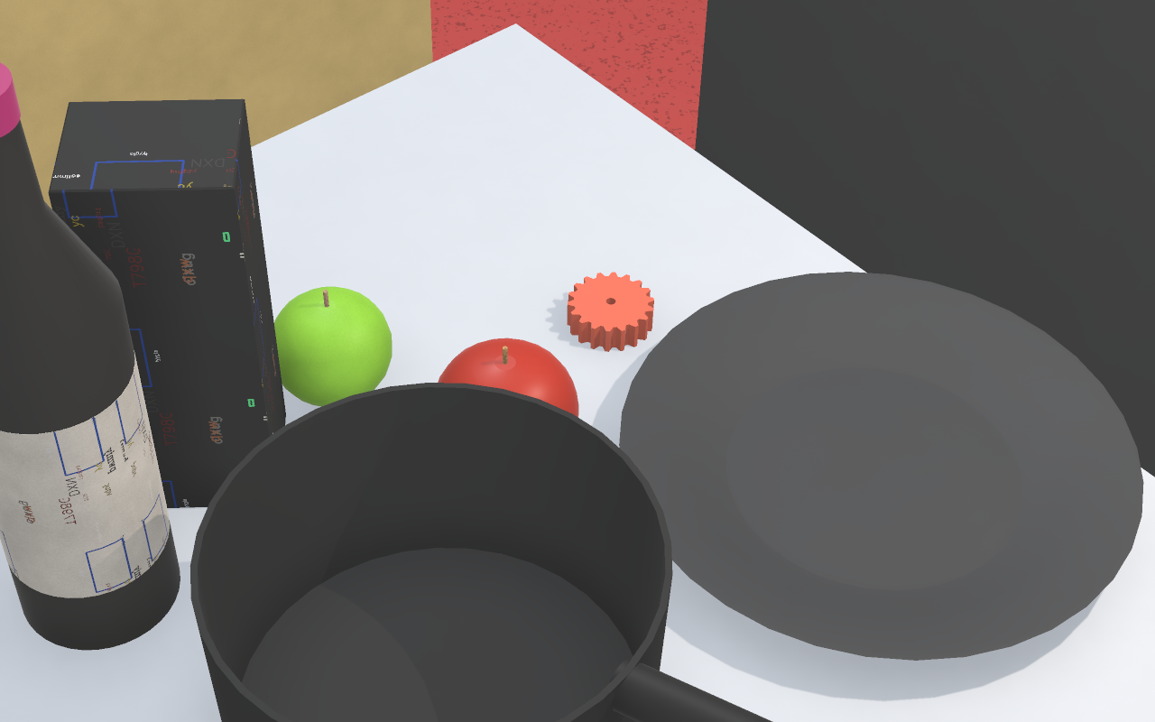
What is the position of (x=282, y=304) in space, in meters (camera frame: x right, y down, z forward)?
(-0.166, -0.032, 1.037)

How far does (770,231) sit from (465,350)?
24.5 cm

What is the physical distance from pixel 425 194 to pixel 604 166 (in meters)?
0.112

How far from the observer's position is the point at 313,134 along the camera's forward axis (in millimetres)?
1146

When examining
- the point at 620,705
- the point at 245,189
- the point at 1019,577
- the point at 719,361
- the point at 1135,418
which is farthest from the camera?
the point at 1135,418

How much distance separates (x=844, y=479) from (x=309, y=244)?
1.132ft

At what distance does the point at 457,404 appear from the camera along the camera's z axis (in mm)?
841

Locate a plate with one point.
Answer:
(884,465)

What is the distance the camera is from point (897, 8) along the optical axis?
48.50 inches

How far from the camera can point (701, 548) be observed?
89.7cm

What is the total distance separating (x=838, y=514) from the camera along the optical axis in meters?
0.931

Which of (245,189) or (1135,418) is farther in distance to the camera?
(1135,418)

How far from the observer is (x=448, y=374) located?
920mm

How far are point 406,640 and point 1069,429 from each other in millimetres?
364

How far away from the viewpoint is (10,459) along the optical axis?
774 mm

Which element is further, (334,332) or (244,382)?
(334,332)

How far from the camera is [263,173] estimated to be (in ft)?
3.669

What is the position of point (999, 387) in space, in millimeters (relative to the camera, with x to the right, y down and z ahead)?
(227, 14, 990)
